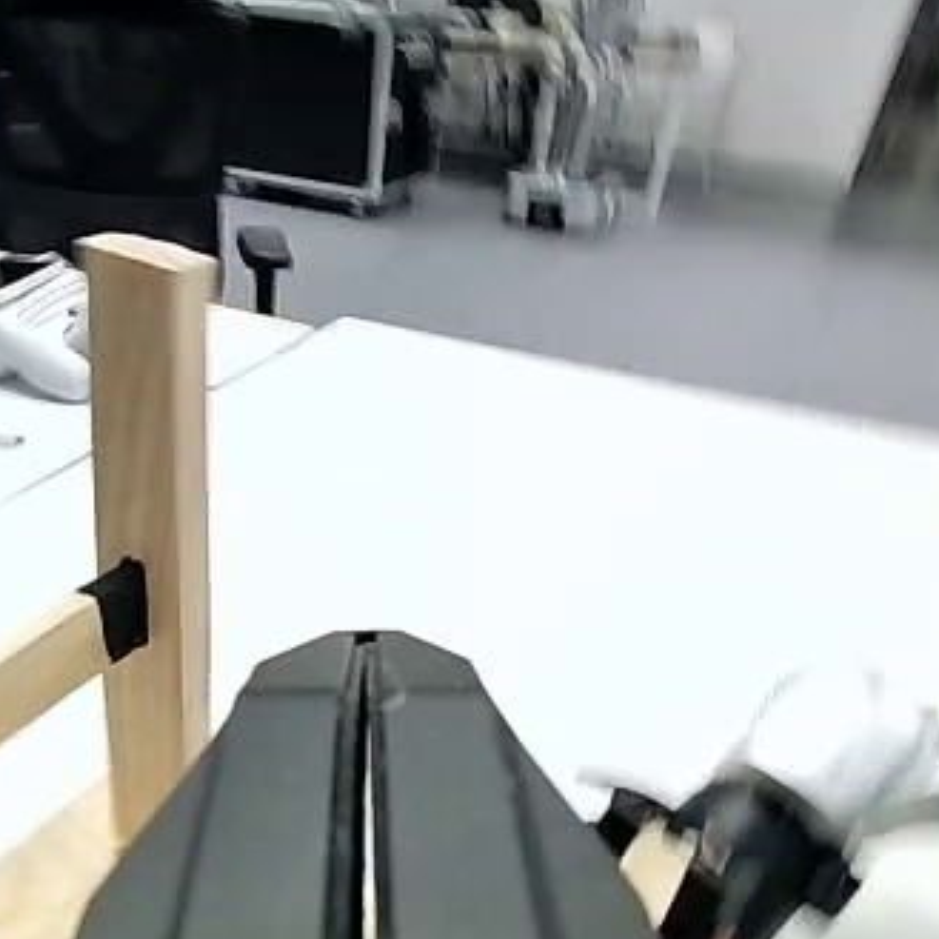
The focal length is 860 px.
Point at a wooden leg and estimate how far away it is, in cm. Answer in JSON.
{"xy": [149, 286], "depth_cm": 18.3}
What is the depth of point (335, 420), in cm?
66.2
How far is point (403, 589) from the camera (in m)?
0.496
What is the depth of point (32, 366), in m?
0.667
